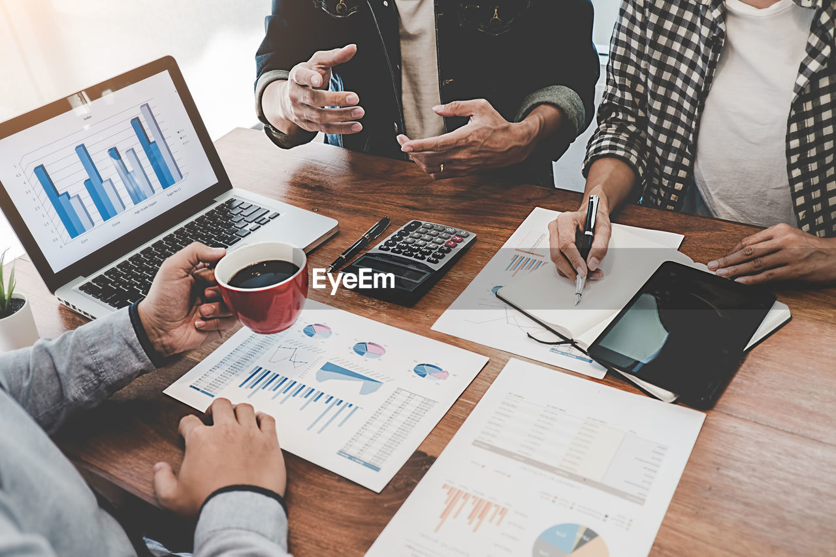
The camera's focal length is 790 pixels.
The breadth of the pen in hand @ (586, 243) is about 0.010 meters.
The breadth of the tablet @ (684, 331) is about 0.123 meters.
distance from the tablet @ (684, 331) to the pen in hand @ (586, 243) is roughly 0.126 meters
